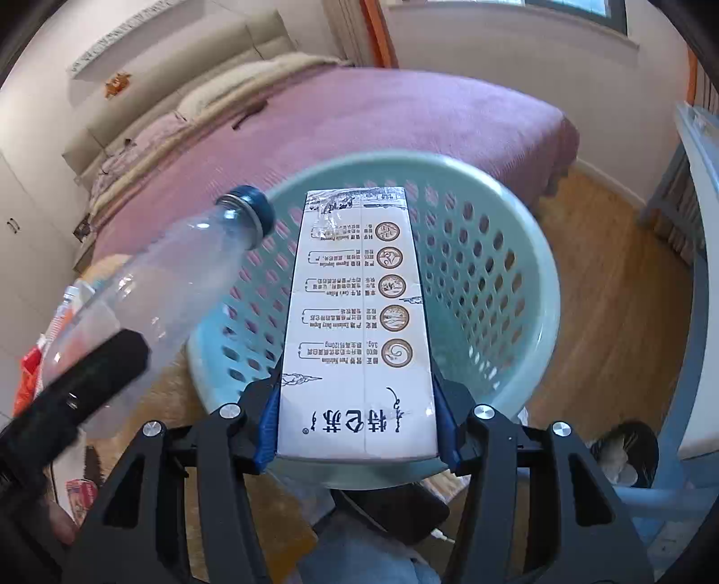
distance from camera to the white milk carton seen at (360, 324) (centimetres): 11.2
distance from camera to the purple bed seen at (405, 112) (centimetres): 67.6
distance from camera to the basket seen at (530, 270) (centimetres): 15.4
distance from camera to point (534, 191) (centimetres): 67.7
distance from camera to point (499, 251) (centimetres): 20.2
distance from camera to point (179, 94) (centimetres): 121.3
